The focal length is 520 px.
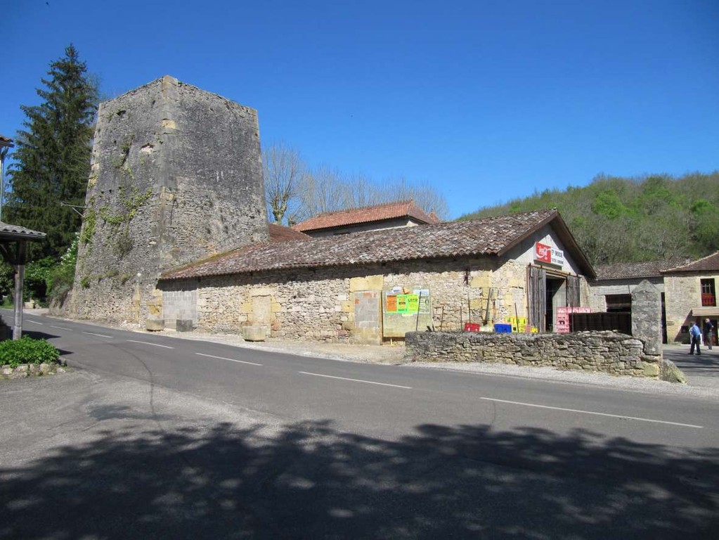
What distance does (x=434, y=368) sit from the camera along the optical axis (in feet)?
44.0

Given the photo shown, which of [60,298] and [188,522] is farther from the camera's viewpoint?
[60,298]

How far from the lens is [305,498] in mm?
3943

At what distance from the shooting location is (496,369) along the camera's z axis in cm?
1289

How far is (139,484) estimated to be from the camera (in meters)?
4.29

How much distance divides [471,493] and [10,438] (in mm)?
5071

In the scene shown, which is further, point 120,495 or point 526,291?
point 526,291

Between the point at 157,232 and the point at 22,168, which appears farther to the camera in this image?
the point at 22,168

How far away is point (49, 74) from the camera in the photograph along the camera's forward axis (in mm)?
38719

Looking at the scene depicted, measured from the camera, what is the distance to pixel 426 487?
4191mm

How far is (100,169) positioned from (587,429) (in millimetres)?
30931

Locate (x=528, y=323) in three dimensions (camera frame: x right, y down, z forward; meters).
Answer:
(5.94, 1.86, 18.14)

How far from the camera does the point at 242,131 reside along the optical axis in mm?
30719

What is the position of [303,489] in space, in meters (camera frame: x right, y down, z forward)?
(-0.44, 1.75, 4.12)

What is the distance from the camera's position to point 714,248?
47.3 m

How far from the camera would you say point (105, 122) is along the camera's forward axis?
30.1m

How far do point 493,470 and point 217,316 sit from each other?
20381mm

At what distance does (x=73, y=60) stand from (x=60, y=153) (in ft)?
24.8

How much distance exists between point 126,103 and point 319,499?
99.0 feet

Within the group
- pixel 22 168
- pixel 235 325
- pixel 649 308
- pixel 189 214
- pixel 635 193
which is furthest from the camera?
pixel 635 193

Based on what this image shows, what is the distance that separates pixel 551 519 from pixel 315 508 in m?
1.66

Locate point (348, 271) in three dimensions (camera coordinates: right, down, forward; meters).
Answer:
(-0.43, 0.07, 19.59)

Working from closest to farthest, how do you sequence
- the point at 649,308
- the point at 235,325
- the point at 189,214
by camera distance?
the point at 649,308 → the point at 235,325 → the point at 189,214
